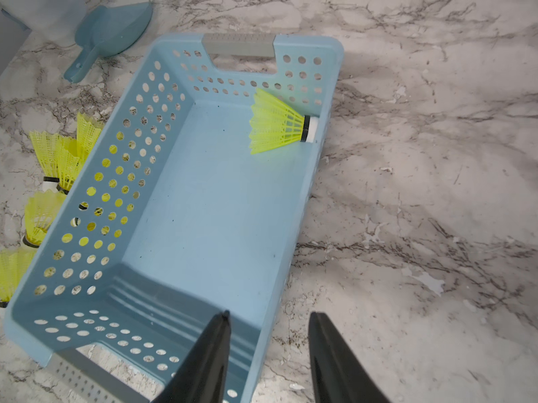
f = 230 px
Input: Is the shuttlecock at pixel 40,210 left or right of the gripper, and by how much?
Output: Left by 264 mm.
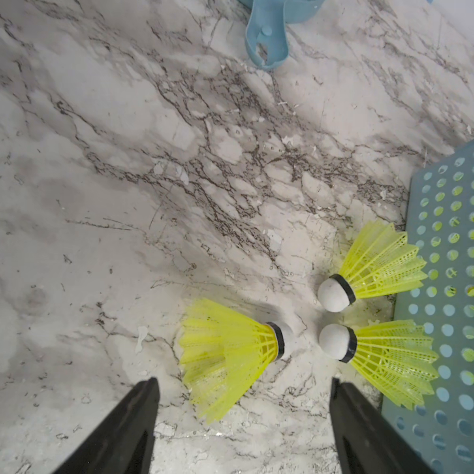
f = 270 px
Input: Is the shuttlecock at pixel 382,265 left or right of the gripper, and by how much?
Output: Right by 112 mm.
